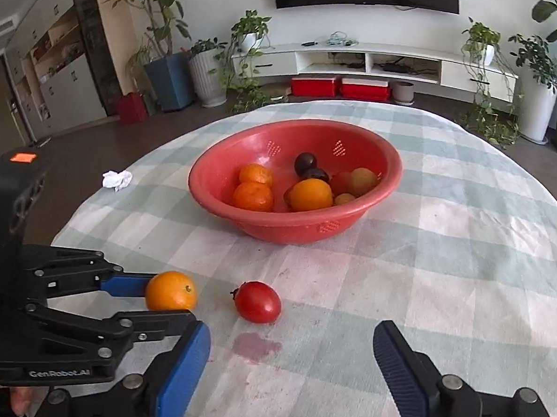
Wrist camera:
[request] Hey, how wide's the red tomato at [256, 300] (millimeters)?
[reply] roughly 30 mm
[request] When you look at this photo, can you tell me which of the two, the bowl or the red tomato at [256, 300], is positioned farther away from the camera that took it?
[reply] It would be the bowl.
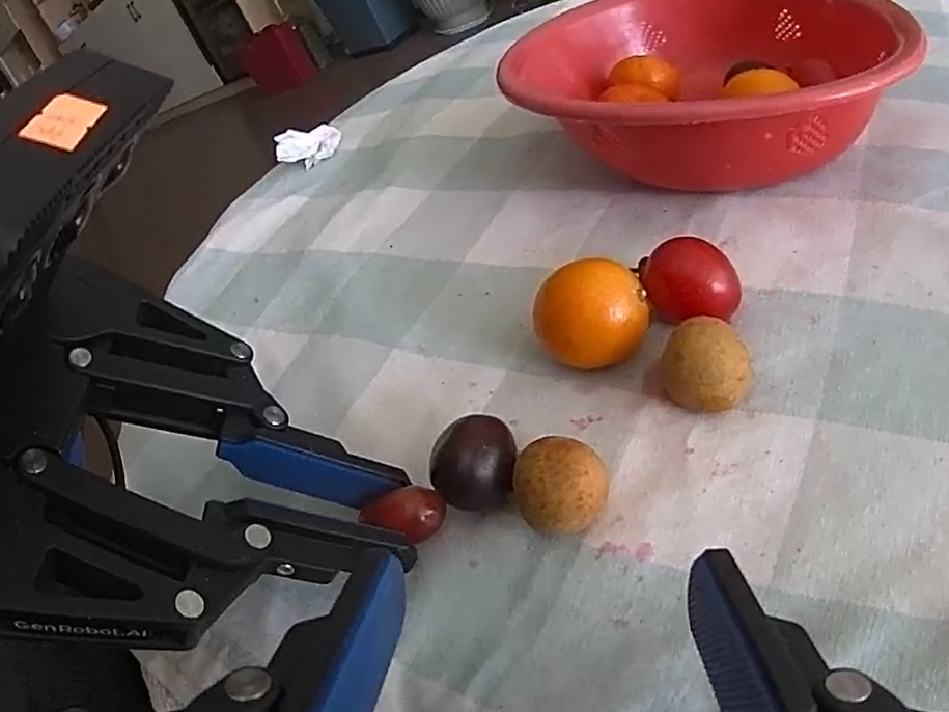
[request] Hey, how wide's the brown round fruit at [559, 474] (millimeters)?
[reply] roughly 25 mm
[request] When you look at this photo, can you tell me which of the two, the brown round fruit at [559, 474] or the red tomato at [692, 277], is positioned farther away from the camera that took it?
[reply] It would be the red tomato.
